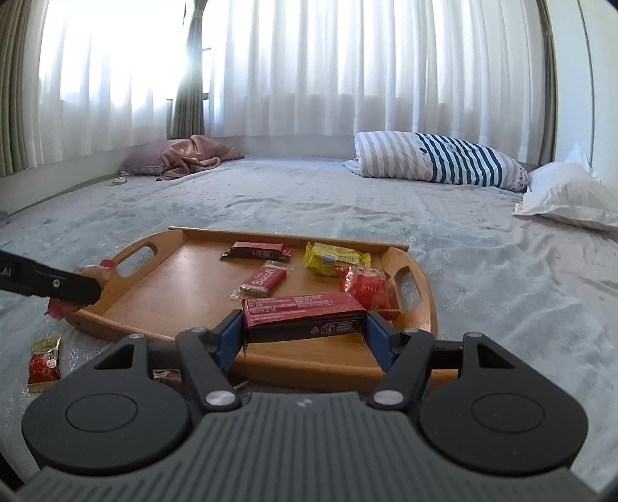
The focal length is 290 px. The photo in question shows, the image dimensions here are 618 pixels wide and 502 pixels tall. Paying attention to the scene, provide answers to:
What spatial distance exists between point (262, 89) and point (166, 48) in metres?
0.688

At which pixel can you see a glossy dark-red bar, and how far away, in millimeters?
[305, 317], 129 millimeters

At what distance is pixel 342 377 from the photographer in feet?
0.592

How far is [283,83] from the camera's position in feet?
5.032

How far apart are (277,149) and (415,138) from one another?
2.756 feet

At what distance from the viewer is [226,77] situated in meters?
1.545

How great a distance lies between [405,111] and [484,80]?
56.5cm

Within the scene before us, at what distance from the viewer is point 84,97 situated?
82.9 cm

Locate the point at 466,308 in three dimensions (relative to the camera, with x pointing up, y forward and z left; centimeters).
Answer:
(-6.9, 27.8, -17.5)

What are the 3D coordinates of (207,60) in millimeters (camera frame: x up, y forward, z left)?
(1213, 1518, 645)

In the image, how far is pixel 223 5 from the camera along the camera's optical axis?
134.1cm

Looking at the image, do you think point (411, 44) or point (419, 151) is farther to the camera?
point (411, 44)

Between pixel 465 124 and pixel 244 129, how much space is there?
4.461 ft

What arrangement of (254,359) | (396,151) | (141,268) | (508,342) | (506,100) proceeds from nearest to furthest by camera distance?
(254,359)
(508,342)
(141,268)
(396,151)
(506,100)

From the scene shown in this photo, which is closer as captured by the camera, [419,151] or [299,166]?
[419,151]

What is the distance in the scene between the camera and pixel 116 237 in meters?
0.424

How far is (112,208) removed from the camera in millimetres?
609

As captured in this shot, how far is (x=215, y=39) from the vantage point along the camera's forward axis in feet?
4.749
